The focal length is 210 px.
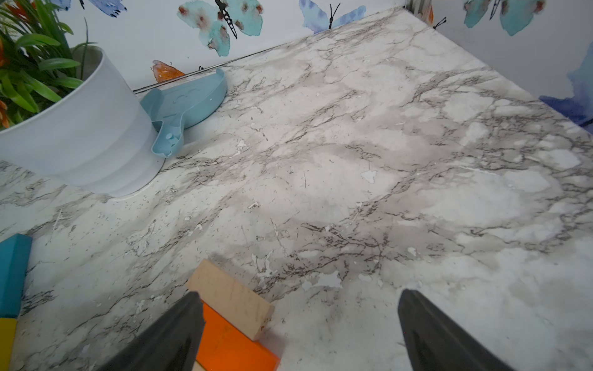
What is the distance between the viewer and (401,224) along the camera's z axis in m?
0.192

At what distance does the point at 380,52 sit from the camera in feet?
1.107

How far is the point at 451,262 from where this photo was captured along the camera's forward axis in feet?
0.558

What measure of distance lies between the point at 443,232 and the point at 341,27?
0.391 metres

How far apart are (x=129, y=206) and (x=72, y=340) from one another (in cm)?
12.5

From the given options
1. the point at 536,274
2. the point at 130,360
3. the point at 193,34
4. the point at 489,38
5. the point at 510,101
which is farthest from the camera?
the point at 193,34

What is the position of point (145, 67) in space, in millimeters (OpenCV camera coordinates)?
(-294, -215, 409)

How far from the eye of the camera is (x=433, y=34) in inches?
13.32

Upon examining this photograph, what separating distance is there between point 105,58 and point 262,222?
21.0 cm

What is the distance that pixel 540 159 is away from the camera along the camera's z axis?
0.666ft

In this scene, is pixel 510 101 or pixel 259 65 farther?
pixel 259 65

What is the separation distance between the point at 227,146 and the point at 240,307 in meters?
0.188

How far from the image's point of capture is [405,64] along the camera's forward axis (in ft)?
1.021

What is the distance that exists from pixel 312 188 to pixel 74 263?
0.879ft

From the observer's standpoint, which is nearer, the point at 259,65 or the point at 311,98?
the point at 311,98

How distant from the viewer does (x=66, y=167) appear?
0.196 metres

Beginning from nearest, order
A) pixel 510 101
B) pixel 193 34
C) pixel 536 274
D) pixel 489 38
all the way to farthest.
pixel 536 274 < pixel 510 101 < pixel 489 38 < pixel 193 34

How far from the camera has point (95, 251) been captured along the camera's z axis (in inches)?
9.04

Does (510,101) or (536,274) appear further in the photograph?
(510,101)

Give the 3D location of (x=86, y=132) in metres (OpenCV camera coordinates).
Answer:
(-0.189, -0.044, 0.189)

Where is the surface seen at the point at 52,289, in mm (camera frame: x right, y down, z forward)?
(-250, 99, 215)

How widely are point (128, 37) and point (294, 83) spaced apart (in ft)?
1.019

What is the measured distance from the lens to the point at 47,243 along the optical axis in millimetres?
245
